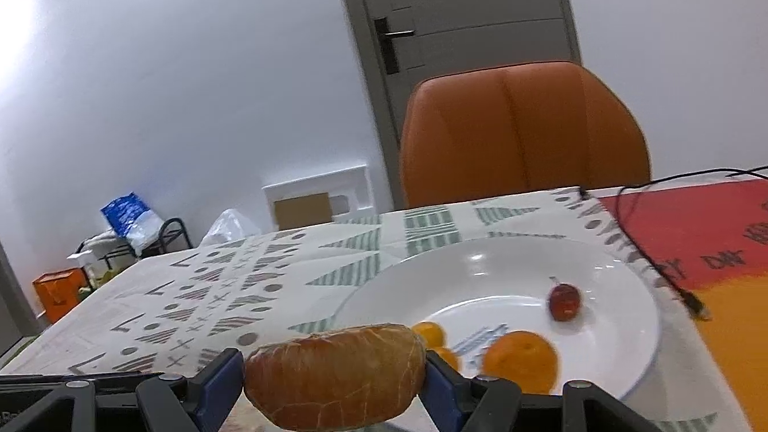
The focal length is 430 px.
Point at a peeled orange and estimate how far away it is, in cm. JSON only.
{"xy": [335, 378], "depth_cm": 11.3}
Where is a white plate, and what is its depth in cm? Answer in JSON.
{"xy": [630, 335], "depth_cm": 19.9}
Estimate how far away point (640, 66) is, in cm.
93.2
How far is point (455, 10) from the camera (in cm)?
140.3
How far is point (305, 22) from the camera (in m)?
1.530
